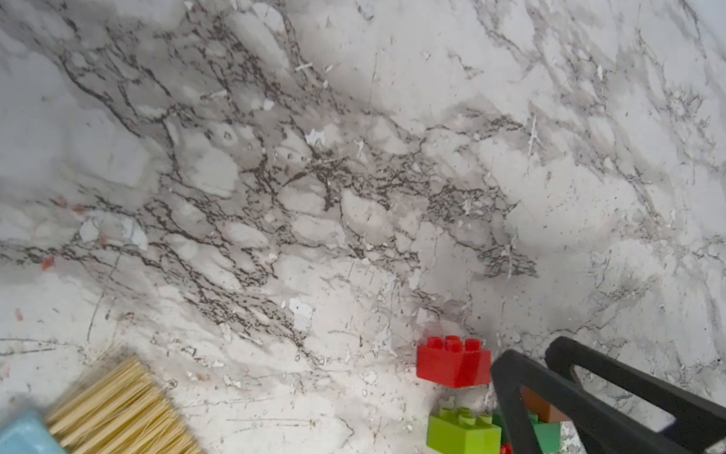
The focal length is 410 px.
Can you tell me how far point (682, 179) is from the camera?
48.3cm

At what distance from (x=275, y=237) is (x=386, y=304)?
0.08 meters

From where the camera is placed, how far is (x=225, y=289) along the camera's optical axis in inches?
7.54

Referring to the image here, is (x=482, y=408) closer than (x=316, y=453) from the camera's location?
No

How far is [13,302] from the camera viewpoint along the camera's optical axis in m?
0.14

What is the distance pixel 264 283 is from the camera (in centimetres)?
20.4

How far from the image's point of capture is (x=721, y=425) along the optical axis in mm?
185

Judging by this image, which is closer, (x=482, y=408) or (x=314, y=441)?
(x=314, y=441)

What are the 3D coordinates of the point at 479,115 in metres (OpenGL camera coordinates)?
(0.077, 0.069, -0.305)

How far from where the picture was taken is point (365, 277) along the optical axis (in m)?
0.24

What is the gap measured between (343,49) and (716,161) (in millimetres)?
506

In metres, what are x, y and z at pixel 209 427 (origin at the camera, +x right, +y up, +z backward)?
(-0.075, -0.091, -0.180)

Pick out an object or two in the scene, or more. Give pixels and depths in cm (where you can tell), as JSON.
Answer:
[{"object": "lime brick", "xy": [462, 436], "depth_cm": 23.5}, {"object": "orange brick", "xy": [546, 411]}]

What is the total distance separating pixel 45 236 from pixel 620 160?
1.460 ft

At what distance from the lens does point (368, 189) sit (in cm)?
24.6

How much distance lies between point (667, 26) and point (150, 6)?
1.630 ft

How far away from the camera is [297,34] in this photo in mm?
228

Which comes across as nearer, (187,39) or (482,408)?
(187,39)
